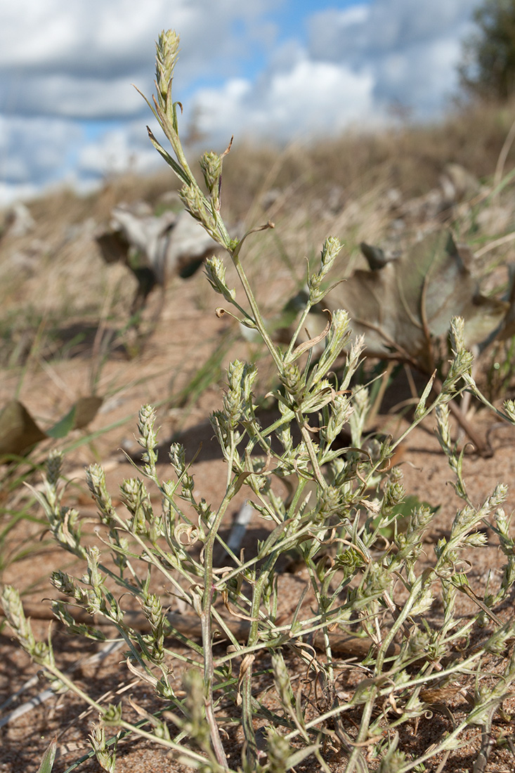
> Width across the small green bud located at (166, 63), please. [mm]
6 millimeters
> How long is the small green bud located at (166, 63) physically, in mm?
23 millimeters
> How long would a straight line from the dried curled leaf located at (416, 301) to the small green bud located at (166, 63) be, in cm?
23.9 centimeters
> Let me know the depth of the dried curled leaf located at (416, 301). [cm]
45.4 centimeters
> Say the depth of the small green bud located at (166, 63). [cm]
24.9 centimeters
